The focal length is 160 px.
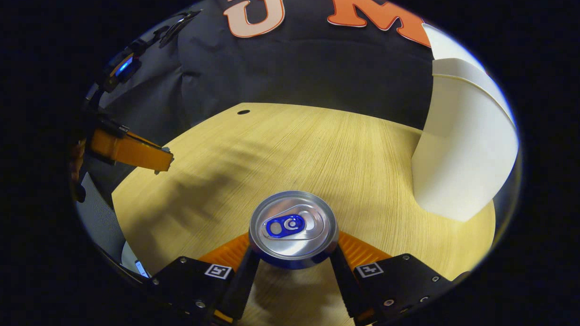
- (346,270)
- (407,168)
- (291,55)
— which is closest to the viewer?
(346,270)

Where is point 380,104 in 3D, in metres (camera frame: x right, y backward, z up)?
(0.299, -0.400, 0.225)

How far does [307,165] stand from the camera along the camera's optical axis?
0.924ft

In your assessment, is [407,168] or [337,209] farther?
[407,168]

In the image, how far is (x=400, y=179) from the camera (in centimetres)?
23.3

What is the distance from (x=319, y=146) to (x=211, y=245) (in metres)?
0.301

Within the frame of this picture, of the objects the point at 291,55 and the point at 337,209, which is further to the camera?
the point at 291,55

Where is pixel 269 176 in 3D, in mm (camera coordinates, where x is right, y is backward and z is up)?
(-36, -262, -28)

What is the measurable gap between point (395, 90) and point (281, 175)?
44.7cm

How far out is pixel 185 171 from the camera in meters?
0.282

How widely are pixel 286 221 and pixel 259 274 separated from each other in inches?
4.34

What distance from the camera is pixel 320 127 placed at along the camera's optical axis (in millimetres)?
406

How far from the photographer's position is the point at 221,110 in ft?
2.233

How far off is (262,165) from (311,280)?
0.234 meters

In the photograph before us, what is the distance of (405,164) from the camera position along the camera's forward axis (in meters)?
0.266

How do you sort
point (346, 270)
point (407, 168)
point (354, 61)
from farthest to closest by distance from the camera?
point (354, 61) > point (407, 168) > point (346, 270)

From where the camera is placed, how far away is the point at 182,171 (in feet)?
0.927

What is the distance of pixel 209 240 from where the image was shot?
0.535 ft

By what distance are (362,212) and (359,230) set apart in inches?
1.28

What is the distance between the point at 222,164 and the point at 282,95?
41.9cm

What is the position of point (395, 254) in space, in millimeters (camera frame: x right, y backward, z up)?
(141, -127, -138)

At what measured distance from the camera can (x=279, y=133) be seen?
386mm

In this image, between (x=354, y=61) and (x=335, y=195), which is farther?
(x=354, y=61)
